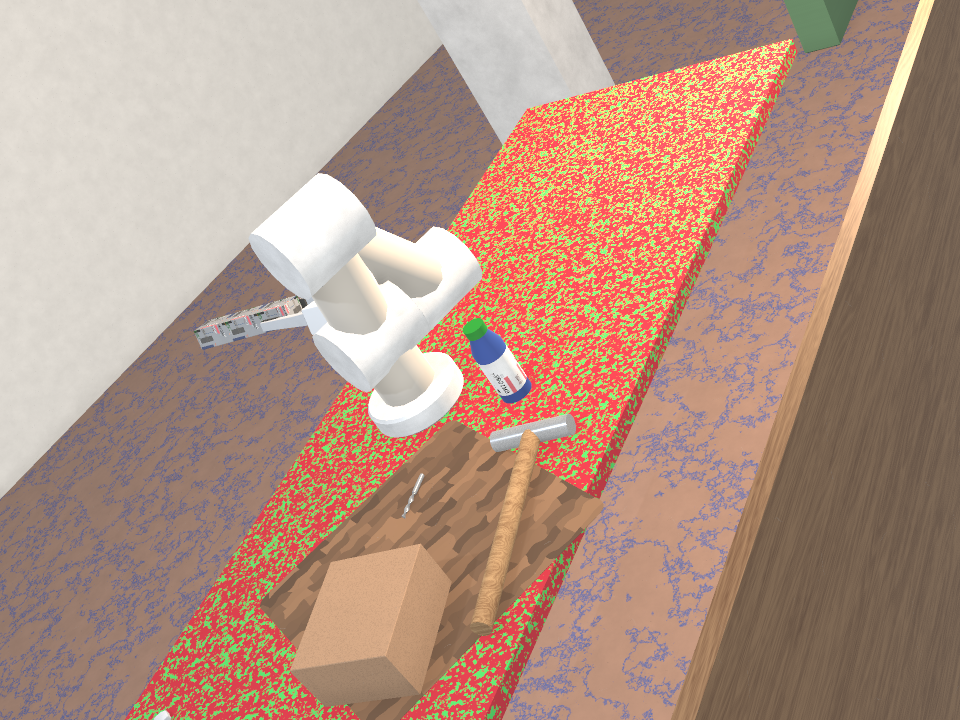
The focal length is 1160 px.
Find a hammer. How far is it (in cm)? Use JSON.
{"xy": [512, 508], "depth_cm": 136.4}
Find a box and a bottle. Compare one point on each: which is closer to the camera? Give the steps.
Box: at (373, 627), depth ≈ 125.4 cm
Bottle: at (497, 362), depth ≈ 152.4 cm
Depths: 125.4 < 152.4
Closer to the camera: box
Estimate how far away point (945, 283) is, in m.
1.440
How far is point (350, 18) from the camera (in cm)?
514.2
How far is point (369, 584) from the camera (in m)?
1.312
